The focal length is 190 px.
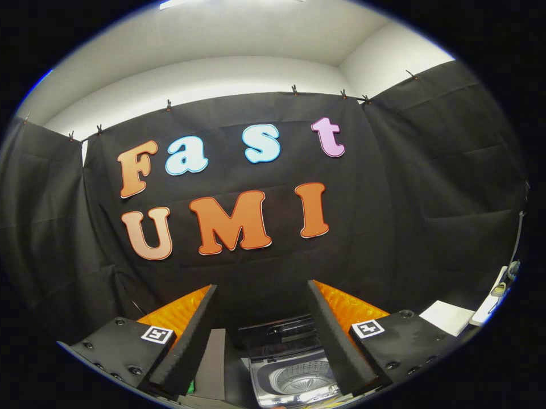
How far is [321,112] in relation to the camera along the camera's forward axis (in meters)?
1.046

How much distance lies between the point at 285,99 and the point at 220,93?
451 millimetres

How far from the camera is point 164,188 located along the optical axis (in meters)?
0.878

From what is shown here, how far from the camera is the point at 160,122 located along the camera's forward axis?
89.4 centimetres

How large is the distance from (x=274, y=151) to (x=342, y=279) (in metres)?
0.943

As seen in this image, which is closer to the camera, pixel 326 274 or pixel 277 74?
pixel 326 274

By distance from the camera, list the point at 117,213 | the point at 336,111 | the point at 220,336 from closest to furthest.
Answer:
the point at 220,336
the point at 117,213
the point at 336,111

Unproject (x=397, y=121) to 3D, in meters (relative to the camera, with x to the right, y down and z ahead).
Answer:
(0.888, -0.674, 0.962)

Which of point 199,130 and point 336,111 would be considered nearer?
point 199,130

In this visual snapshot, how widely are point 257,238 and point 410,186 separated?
1.024 meters

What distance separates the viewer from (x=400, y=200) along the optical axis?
40.19 inches

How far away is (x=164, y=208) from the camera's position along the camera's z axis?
2.860 feet

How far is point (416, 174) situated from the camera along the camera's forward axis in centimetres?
91.3

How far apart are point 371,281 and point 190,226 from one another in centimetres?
117.9

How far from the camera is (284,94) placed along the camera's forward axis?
1.019 metres

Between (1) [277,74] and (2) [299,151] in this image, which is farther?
(1) [277,74]

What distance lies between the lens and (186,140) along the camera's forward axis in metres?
0.911

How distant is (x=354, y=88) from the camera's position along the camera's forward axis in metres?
1.262

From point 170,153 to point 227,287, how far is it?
0.922 meters

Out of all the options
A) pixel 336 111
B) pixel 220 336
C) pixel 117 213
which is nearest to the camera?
pixel 220 336

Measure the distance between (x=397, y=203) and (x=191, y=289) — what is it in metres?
1.420

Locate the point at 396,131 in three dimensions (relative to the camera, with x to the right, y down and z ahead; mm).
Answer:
(868, -592, 995)

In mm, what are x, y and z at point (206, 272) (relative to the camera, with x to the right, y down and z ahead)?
(-358, 425, 899)
